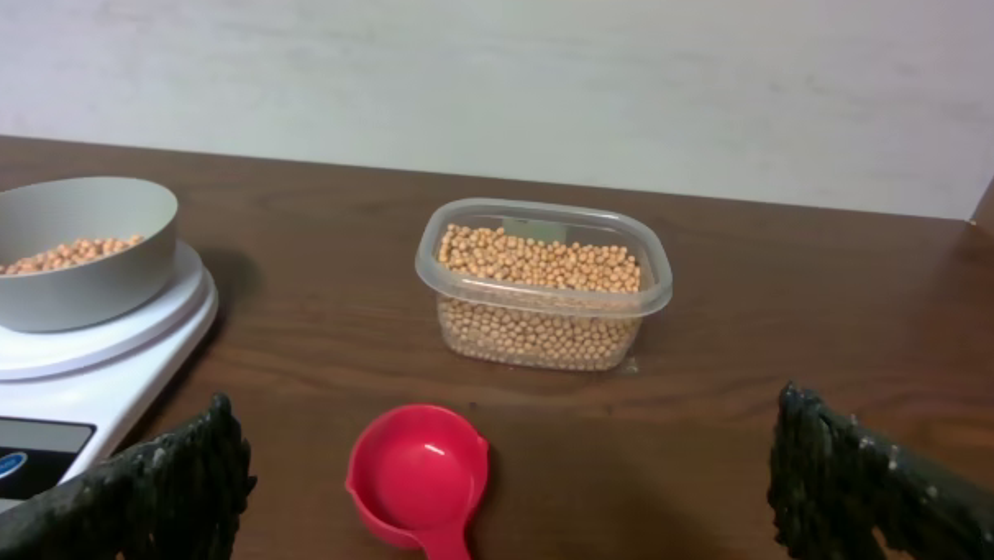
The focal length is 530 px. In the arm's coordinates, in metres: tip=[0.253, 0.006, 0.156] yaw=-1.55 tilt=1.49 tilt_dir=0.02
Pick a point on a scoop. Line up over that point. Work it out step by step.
Scoop: at (417, 475)
Going straight down, the gripper lands: below the image
Gap right in the image ≈ -0.032 m
Gap up in the image ≈ 0.112 m
Image right, in the arm's axes = (cos(yaw), sin(yaw)) = (cos(-1.55), sin(-1.55)) = (0.021, -1.000)
Image up, in the arm's axes = (-sin(yaw), cos(yaw)) = (1.000, 0.021)
Move = gap right * image right + gap up * image up = -0.032 * (0.021, -1.000) + 0.112 * (1.000, 0.021) = (0.111, 0.034) m
New position = tip + move = (0.253, 0.006) + (0.111, 0.034) = (0.364, 0.040) m
Distance to move = sqrt(0.111^2 + 0.034^2) = 0.116 m
Lined up before moving (within 0.02 m)? 0.116 >= 0.02, so no
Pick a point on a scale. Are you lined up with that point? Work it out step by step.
Scale: at (71, 381)
Going straight down, the gripper lands: below the image
Gap right in the image ≈ -0.223 m
Gap up in the image ≈ 0.149 m
Image right, in the arm's axes = (cos(yaw), sin(yaw)) = (cos(-1.55), sin(-1.55)) = (0.021, -1.000)
Image up, in the arm's axes = (-sin(yaw), cos(yaw)) = (1.000, 0.021)
Move = gap right * image right + gap up * image up = -0.223 * (0.021, -1.000) + 0.149 * (1.000, 0.021) = (0.144, 0.226) m
New position = tip + move = (0.253, 0.006) + (0.144, 0.226) = (0.397, 0.232) m
Distance to move = sqrt(0.144^2 + 0.226^2) = 0.268 m
Lined up (within 0.02 m)? 0.268 >= 0.02, so no
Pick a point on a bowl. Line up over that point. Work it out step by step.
Bowl: at (46, 214)
Going straight down, the gripper lands: below the image
Gap right in the image ≈ -0.282 m
Gap up in the image ≈ 0.237 m
Image right, in the arm's axes = (cos(yaw), sin(yaw)) = (cos(-1.55), sin(-1.55)) = (0.021, -1.000)
Image up, in the arm's axes = (-sin(yaw), cos(yaw)) = (1.000, 0.021)
Move = gap right * image right + gap up * image up = -0.282 * (0.021, -1.000) + 0.237 * (1.000, 0.021) = (0.231, 0.287) m
New position = tip + move = (0.253, 0.006) + (0.231, 0.287) = (0.484, 0.293) m
Distance to move = sqrt(0.231^2 + 0.287^2) = 0.368 m
Lined up before moving (within 0.02 m)? 0.368 >= 0.02, so no
